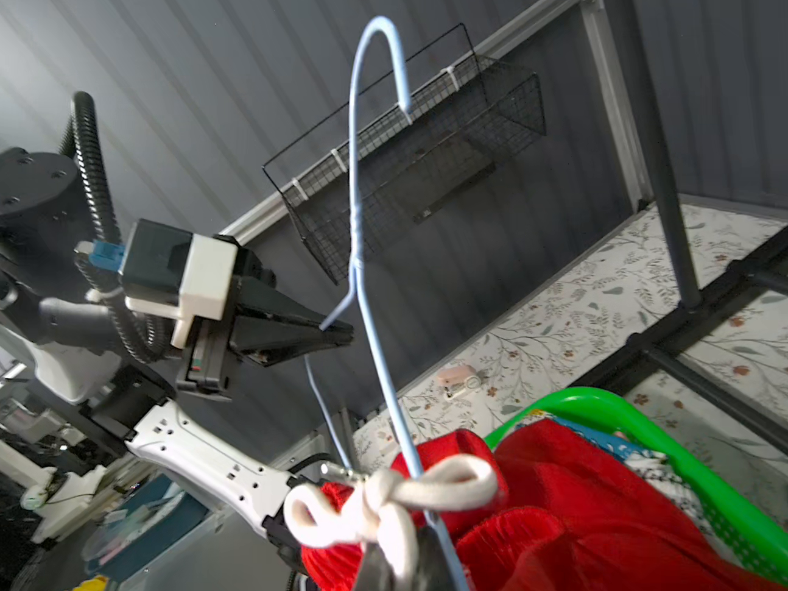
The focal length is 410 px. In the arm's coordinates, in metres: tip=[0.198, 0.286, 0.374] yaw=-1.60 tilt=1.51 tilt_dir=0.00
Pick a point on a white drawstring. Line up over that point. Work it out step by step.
White drawstring: pixel (413, 496)
Where the gripper would land: (412, 551)
Error right in the image ≈ 0.007 m
Error up in the image ≈ 0.003 m
Image right, in the arm's axes = (cos(yaw), sin(yaw)) = (cos(-1.60), sin(-1.60)) = (-0.029, -1.000)
Image up, in the arm's axes = (-sin(yaw), cos(yaw)) = (1.000, -0.029)
Move = error right × image right + error up × image up = 0.007 × (-0.029, -1.000) + 0.003 × (1.000, -0.029) = (0.003, -0.007) m
Goal = tip + move = (0.198, 0.286) + (0.003, -0.007) = (0.201, 0.279) m
Length of the move = √(0.003² + (-0.007)²) = 0.008 m
Already lined up (within 0.02 m)? 0.008 < 0.02, so yes
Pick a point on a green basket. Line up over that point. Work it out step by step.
Green basket: pixel (584, 396)
Where the gripper would land: (412, 551)
Error right in the image ≈ 0.067 m
Error up in the image ≈ 0.273 m
Image right, in the arm's axes = (cos(yaw), sin(yaw)) = (cos(-1.60), sin(-1.60)) = (-0.029, -1.000)
Image up, in the arm's axes = (-sin(yaw), cos(yaw)) = (1.000, -0.029)
Move = error right × image right + error up × image up = 0.067 × (-0.029, -1.000) + 0.273 × (1.000, -0.029) = (0.271, -0.075) m
Goal = tip + move = (0.198, 0.286) + (0.271, -0.075) = (0.469, 0.211) m
Length of the move = √(0.271² + (-0.075)²) = 0.281 m
Already lined up (within 0.02 m)? 0.281 ≥ 0.02, so no
